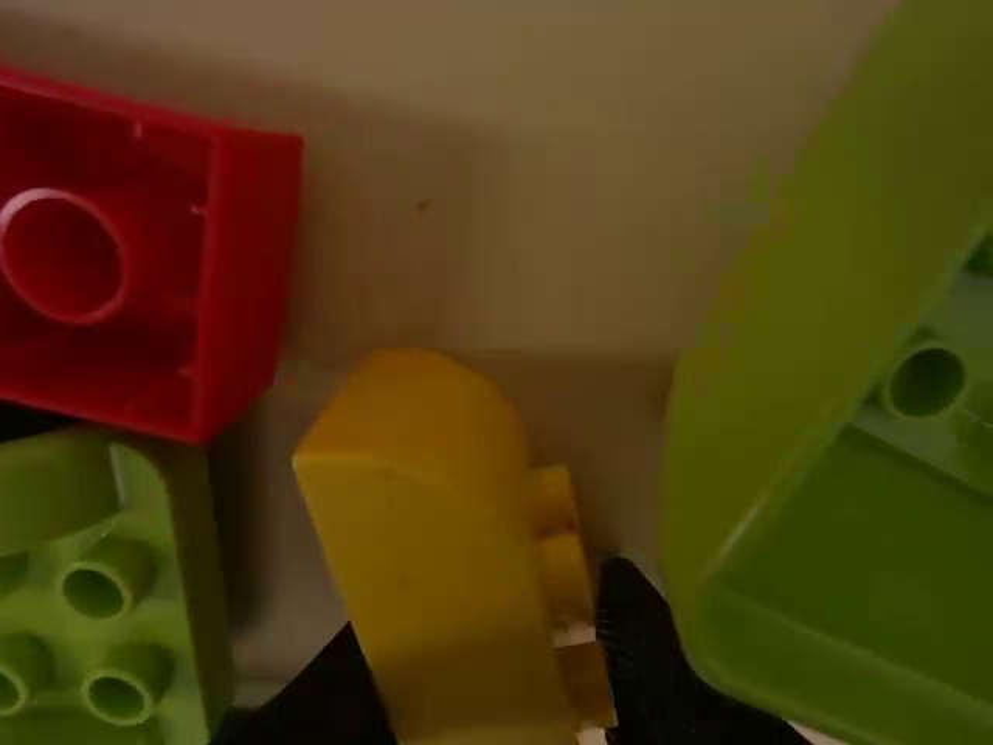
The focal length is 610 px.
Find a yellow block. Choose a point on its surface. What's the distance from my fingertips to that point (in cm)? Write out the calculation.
Where the fingertips would meet: at (512, 598), depth ~ 9.5 cm
Yellow block: at (415, 477), depth ~ 6.0 cm
Ahead = object depth - fingertip depth = 6.0 - 9.5 = -3.5 cm
Right of the fingertips ~ -1.0 cm
Down from the fingertips ~ -2.5 cm
Straight-line distance = sqrt(ahead**2 + right**2 + down**2) = sqrt((-3.5)**2 + (-1.0)**2 + (-2.5)**2) = 4.4 cm
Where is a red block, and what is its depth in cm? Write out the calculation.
Location: (149, 218)
Opposite edges: (93, 419), (161, 110)
Apparent span = sqrt((161 - 93)**2 + (419 - 110)**2) = 316 px
Actual span ~ 3.2 cm
Depth = focal length * actual span / apparent span = 610 * 3.2 / 316 = 6.2 cm
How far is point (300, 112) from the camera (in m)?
0.07
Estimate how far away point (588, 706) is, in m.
0.08
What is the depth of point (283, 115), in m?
0.07
